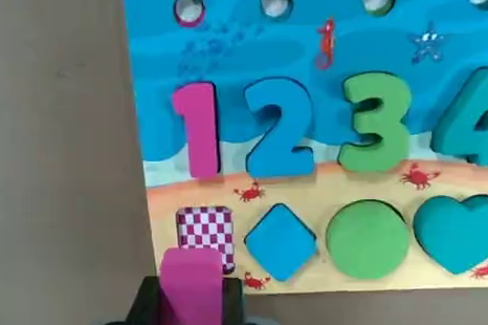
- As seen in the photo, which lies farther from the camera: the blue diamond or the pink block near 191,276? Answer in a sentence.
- I'd go with the blue diamond.
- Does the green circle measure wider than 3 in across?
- No
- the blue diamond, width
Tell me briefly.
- About 1.0 in across.
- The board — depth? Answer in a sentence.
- I'd estimate 6.0 in.
